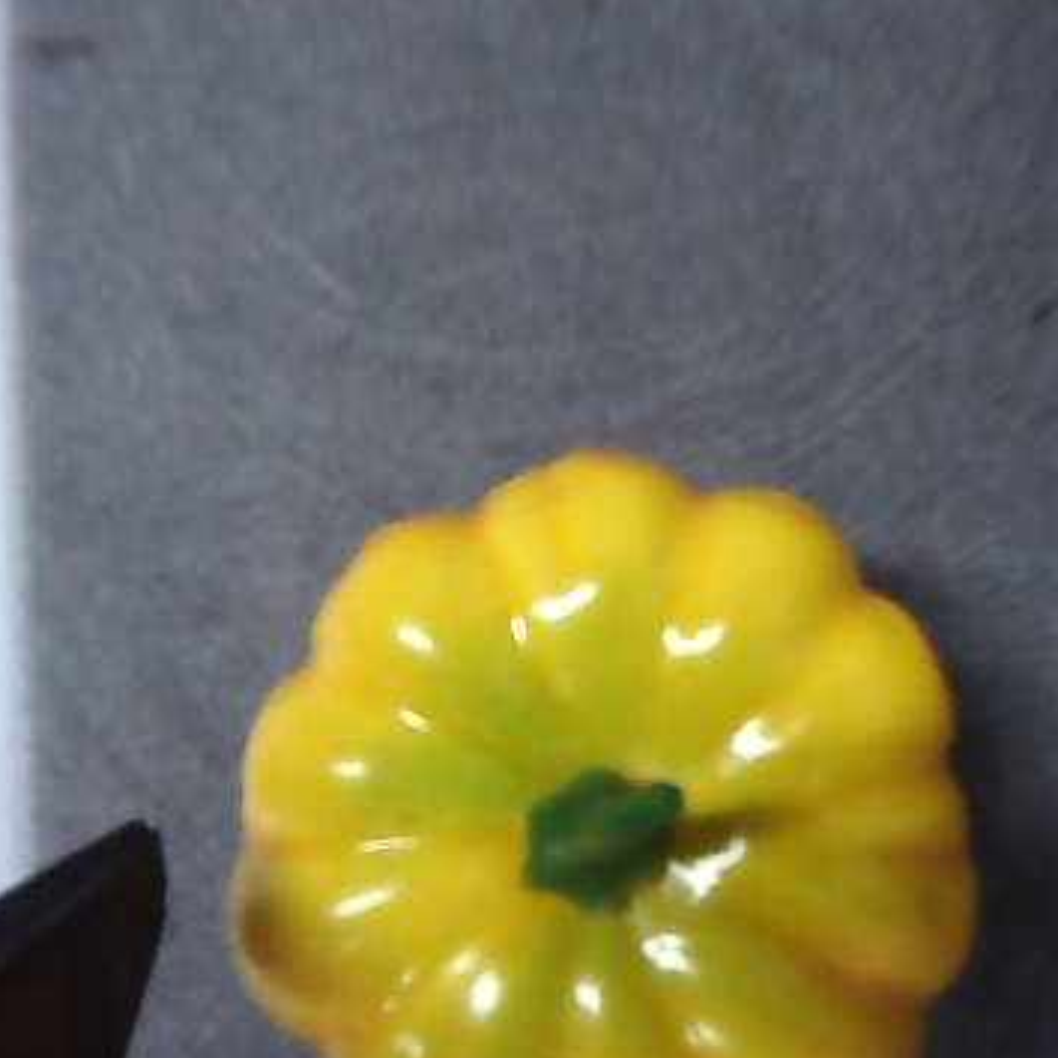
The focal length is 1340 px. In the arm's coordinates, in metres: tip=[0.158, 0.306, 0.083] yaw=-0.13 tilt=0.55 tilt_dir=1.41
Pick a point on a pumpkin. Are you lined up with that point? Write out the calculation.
Pumpkin: pixel (470, 1020)
Spot straight below the gripper: (638, 863)
Gap right in the image ≈ -0.014 m
Gap up in the image ≈ -0.013 m
Image right, in the arm's axes = (cos(yaw), sin(yaw)) = (cos(-0.13), sin(-0.13)) = (0.992, -0.130)
Image up, in the arm's axes = (-sin(yaw), cos(yaw)) = (0.130, 0.992)
Move = gap right × image right + gap up × image up = -0.014 × (0.992, -0.130) + (-0.013) × (0.130, 0.992) = (-0.016, -0.011) m
Target = tip + move = (0.158, 0.306) + (-0.016, -0.011) = (0.142, 0.295) m
Length of the move = √((-0.016)² + (-0.011)²) = 0.019 m
Lined up (within 0.02 m)? 0.019 < 0.02, so yes
